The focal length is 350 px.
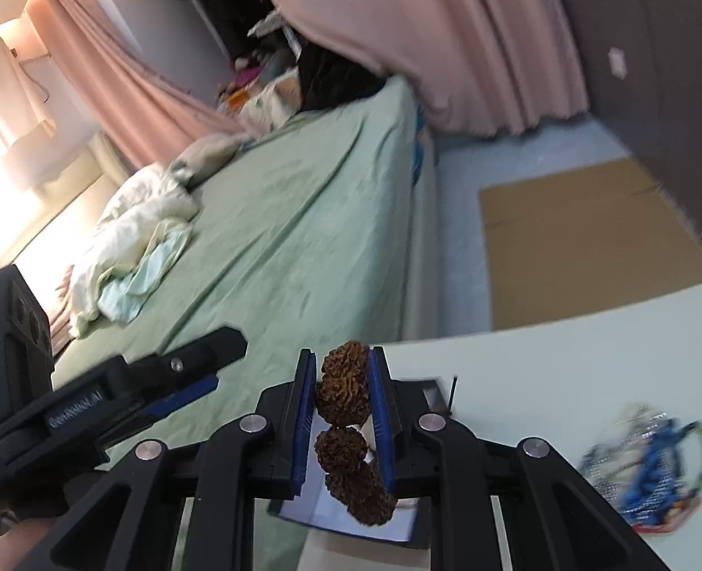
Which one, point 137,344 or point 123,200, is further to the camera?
point 123,200

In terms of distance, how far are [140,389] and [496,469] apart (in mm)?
117

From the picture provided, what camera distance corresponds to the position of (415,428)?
78mm

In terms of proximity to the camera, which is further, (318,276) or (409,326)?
(409,326)

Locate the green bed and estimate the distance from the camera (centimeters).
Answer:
(294,225), 65.1 centimeters

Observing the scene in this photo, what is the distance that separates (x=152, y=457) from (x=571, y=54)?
170.3 centimetres

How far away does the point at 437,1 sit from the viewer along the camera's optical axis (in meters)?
0.990

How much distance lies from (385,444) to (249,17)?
2.273m

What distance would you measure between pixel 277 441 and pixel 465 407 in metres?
0.223

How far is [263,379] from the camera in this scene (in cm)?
38.6

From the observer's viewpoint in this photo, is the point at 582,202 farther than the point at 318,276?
Yes

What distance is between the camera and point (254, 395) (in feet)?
1.219

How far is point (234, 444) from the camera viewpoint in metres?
0.070

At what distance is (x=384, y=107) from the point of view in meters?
1.004

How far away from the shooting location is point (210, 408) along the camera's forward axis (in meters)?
0.385

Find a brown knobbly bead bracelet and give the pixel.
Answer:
(345, 389)

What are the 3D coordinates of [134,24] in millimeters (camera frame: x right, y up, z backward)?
(-1314, 1584, -1322)

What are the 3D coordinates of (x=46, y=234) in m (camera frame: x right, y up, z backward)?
(-1.809, 0.283, -1.434)

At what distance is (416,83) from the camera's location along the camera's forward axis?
1.307m
